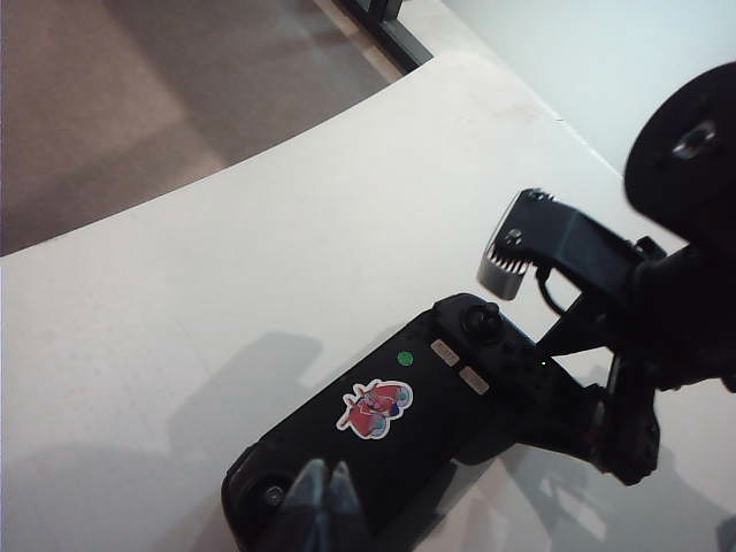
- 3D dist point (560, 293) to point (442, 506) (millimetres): 204
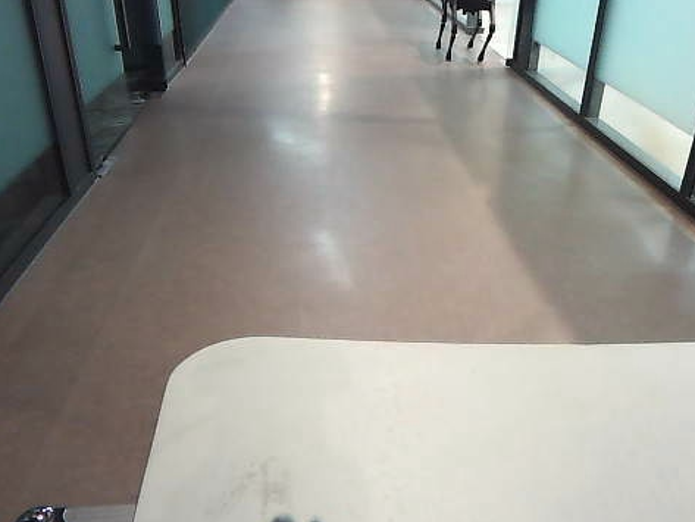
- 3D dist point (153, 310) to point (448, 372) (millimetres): 1511
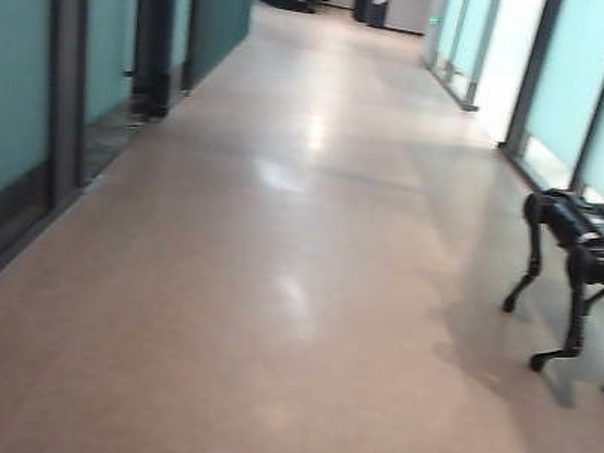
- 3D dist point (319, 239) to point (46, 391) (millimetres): 1295
